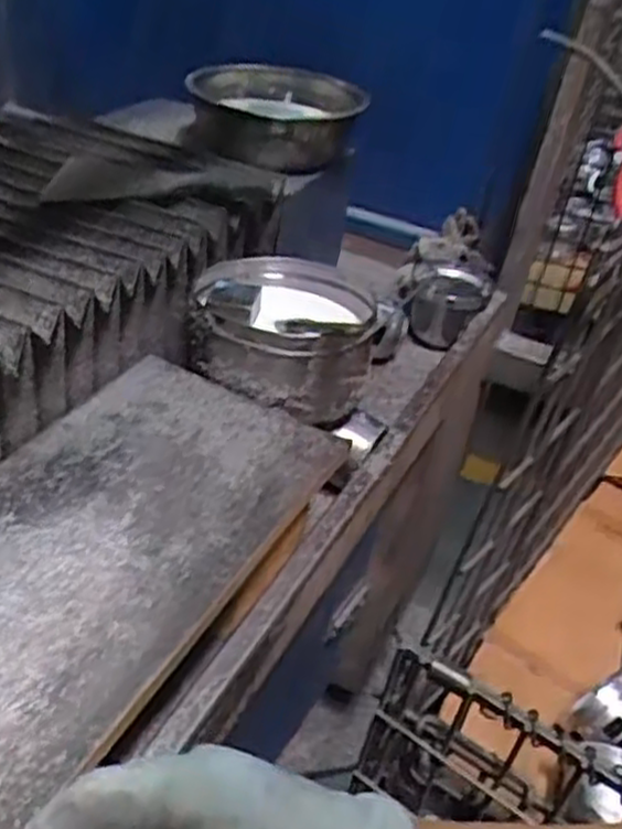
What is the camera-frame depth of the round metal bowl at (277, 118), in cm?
88.3
